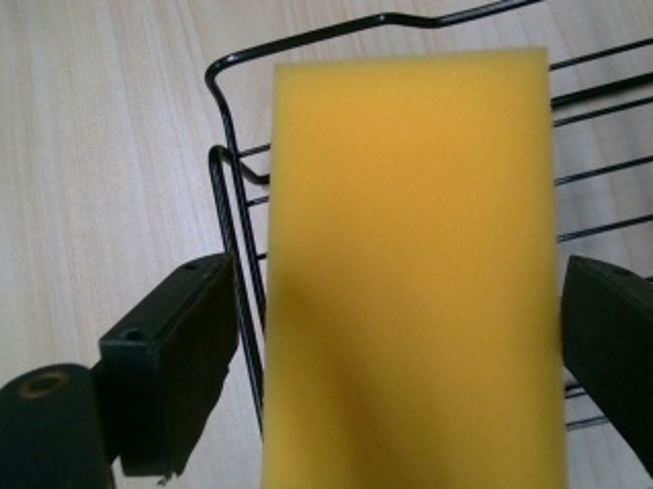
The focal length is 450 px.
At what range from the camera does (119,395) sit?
0.215 feet

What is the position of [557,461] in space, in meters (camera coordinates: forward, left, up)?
(0.077, -0.042, -0.039)

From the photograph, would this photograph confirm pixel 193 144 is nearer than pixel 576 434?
No

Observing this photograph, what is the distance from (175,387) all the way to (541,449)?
0.064m

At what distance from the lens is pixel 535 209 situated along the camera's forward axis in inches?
3.20

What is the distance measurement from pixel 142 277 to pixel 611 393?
0.172m

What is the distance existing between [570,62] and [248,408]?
18.4 cm

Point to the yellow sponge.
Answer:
(410, 277)

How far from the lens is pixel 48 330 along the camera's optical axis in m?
0.196

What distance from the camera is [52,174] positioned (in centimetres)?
20.4

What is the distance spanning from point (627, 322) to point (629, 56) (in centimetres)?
14.2

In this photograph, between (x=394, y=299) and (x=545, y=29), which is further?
(x=545, y=29)

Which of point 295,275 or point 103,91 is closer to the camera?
point 295,275

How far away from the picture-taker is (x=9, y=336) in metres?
0.199

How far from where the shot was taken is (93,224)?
0.197 meters

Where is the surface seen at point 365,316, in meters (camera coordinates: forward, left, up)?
(0.103, -0.009, -0.017)

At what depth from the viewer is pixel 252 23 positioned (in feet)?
0.636

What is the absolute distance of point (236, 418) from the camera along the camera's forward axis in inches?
6.95
